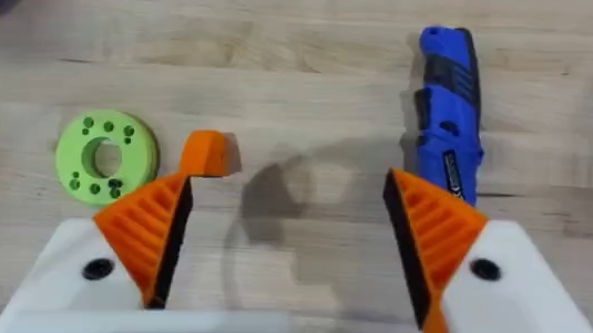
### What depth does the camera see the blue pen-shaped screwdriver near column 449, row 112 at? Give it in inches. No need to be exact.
About 13 in.

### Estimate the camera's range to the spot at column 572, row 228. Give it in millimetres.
About 374 mm.

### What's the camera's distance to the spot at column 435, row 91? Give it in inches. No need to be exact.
About 14 in.

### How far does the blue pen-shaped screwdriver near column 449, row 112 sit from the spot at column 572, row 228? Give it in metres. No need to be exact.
About 0.16 m.

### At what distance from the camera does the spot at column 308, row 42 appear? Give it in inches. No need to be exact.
About 15 in.

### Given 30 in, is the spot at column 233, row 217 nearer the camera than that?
Yes.

